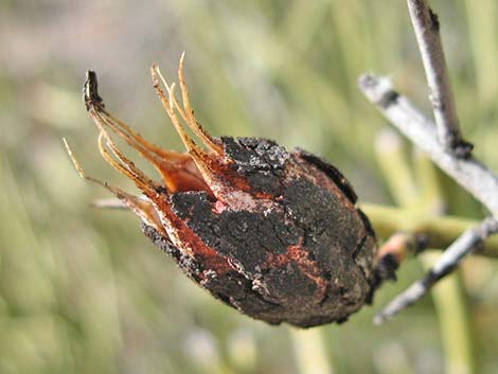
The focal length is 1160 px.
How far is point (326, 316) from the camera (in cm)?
6.9
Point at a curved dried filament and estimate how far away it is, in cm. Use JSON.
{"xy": [123, 196], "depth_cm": 6.3}
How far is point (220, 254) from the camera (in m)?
0.062
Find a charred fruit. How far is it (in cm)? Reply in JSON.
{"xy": [246, 217], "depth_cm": 6.2}
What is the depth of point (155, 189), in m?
0.063
